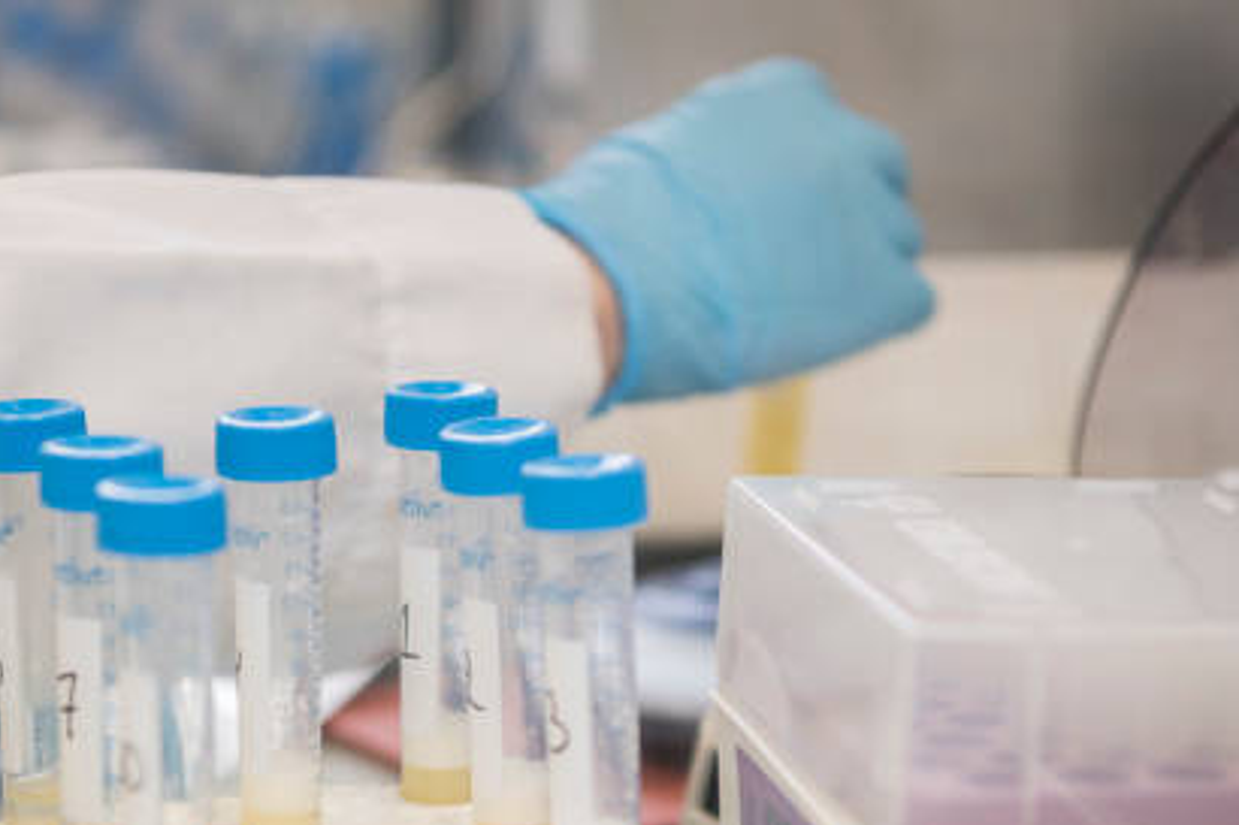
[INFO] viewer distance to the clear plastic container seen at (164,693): 589 millimetres
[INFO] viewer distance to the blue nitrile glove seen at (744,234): 838 millimetres
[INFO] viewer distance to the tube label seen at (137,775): 592 millimetres
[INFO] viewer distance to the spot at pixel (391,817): 675 millimetres
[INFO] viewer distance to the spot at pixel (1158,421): 780 millimetres
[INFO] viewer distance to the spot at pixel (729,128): 853 millimetres
